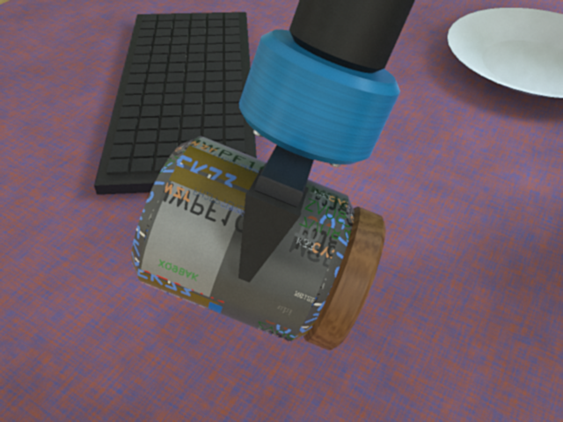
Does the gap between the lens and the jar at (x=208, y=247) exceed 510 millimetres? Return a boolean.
False
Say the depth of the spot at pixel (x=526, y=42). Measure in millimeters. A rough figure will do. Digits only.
621
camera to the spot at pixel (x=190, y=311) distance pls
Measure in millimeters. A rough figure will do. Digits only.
359
